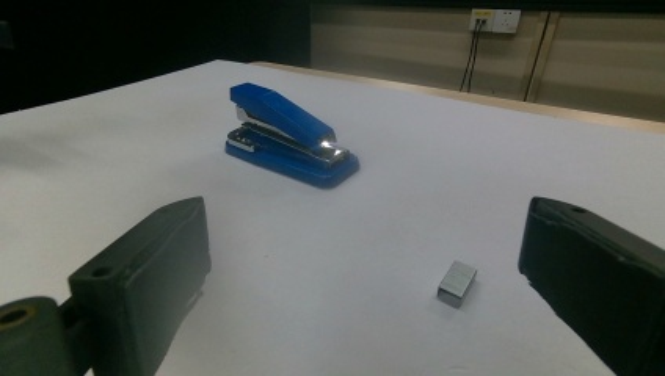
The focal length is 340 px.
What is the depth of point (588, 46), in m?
1.192
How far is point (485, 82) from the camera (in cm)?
141.3
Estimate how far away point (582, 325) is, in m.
0.071
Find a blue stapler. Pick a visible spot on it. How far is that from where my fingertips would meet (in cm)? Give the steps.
Where the fingertips would meet: pixel (358, 207), depth ≈ 11.2 cm
Blue stapler: pixel (283, 140), depth ≈ 29.9 cm
Forward = object depth - fingertip depth = 29.9 - 11.2 = 18.7 cm
Right of the fingertips ≈ -5.2 cm
Down from the fingertips ≈ -4.8 cm
Distance = √(forward² + right² + down²) = √(18.7² + (-5.2)² + (-4.8)²) = 20.0 cm
